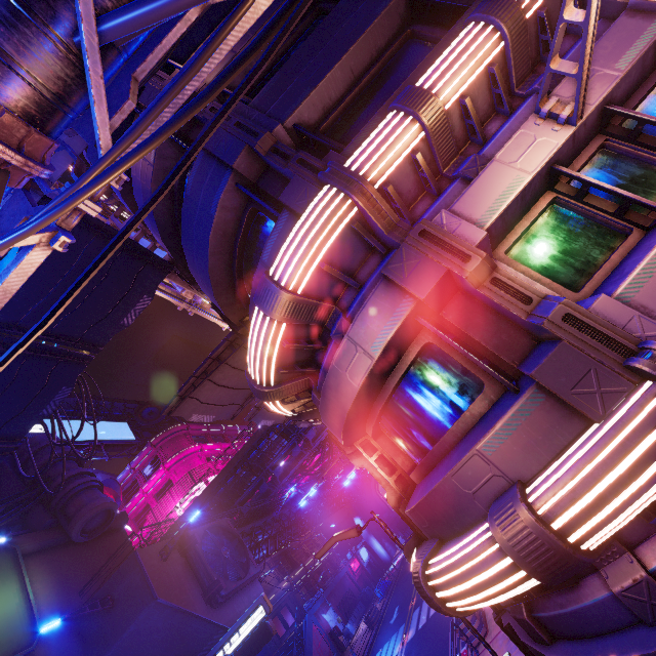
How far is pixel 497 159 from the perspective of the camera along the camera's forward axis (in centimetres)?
490

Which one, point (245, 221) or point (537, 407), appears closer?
point (537, 407)

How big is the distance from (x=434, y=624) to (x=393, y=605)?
1473cm

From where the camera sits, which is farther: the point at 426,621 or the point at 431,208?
the point at 426,621

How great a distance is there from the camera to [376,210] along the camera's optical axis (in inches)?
199

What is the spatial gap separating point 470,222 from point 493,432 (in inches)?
114

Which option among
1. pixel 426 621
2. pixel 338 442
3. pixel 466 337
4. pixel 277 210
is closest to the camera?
pixel 466 337

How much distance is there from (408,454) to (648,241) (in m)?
4.90

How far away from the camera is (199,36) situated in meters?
9.70

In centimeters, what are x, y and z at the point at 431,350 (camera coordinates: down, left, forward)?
(35, -162, 515)

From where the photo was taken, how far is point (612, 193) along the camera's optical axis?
14.4 ft

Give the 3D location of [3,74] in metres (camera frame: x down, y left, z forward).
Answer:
(-2.59, 3.31, 3.35)

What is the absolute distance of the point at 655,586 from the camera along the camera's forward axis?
3.44 meters

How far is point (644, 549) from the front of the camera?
3.64 metres

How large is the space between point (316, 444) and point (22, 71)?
32763 mm

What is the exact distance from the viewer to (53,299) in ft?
31.2

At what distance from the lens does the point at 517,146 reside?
4.86 m

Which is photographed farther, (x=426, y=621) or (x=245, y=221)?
(x=426, y=621)

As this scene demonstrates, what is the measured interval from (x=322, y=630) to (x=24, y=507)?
96.7 ft

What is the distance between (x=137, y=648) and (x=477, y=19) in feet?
89.1

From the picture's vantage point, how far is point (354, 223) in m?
5.10

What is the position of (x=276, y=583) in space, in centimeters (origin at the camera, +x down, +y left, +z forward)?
(3316, 671, 4253)

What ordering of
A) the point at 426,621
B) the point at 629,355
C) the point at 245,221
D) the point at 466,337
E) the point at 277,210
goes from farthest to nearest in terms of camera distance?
the point at 426,621
the point at 245,221
the point at 277,210
the point at 466,337
the point at 629,355
